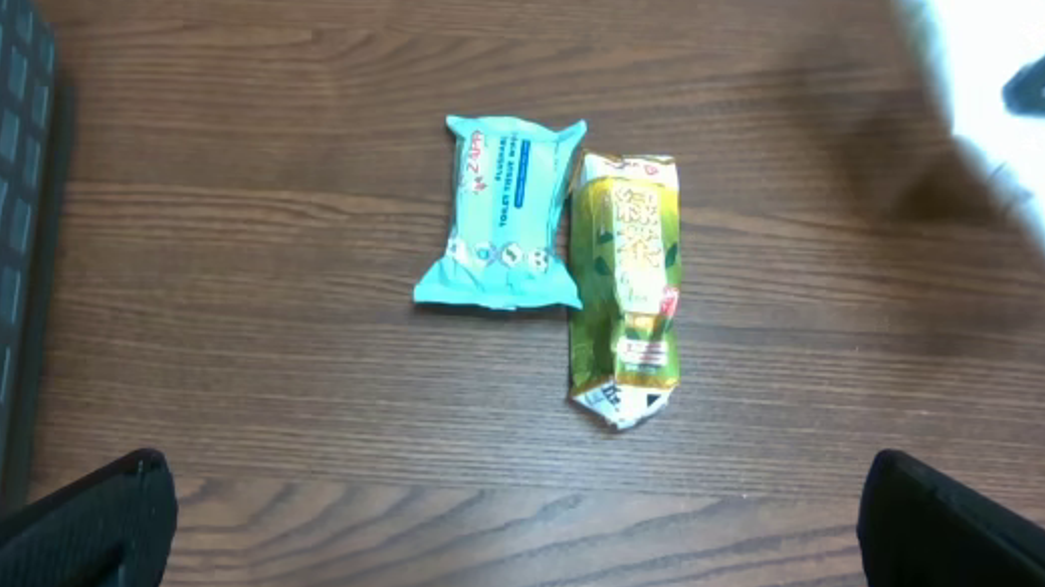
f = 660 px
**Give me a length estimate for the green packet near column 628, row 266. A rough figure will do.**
14 centimeters

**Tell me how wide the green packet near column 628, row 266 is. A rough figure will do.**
5 centimeters

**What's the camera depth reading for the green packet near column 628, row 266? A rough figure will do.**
32 centimeters

